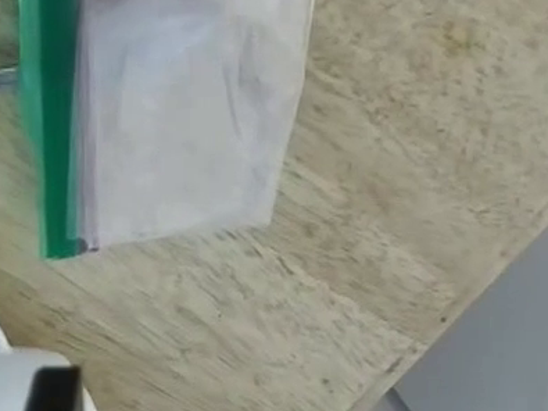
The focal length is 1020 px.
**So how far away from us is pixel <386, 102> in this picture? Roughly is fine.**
0.37 m.

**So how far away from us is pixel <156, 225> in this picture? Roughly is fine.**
0.35 m.

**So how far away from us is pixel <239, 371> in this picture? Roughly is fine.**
0.41 m.

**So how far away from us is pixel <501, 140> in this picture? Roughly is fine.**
0.40 m.

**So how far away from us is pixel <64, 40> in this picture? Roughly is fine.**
0.31 m.

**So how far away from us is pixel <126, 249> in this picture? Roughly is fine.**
0.36 m.

